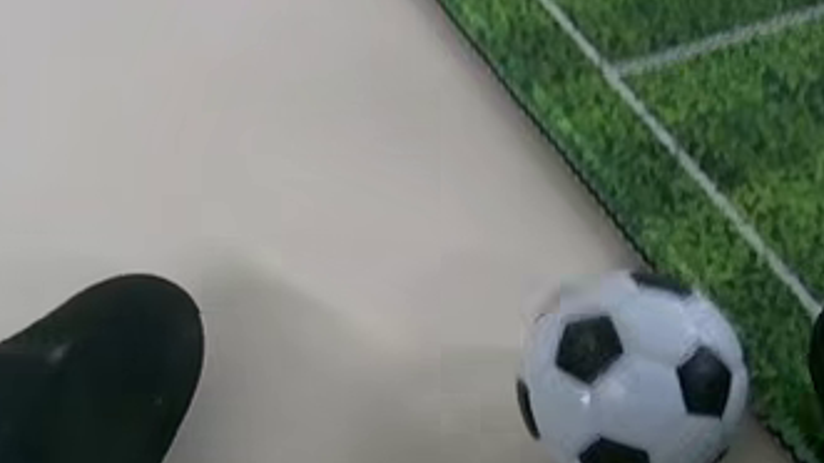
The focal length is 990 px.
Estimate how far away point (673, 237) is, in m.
0.127
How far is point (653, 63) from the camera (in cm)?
14.8
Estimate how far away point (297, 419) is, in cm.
11.0
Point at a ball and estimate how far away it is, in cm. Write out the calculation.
Position in the image: (631, 379)
Edges: (559, 458), (714, 303)
Apparent size = sqrt((714 - 559)**2 + (458 - 303)**2) = 219 px
True size ~ 2.2 cm
Distance from the camera = focal length * true size / apparent size = 990 * 2.2 / 219 = 9.9 cm
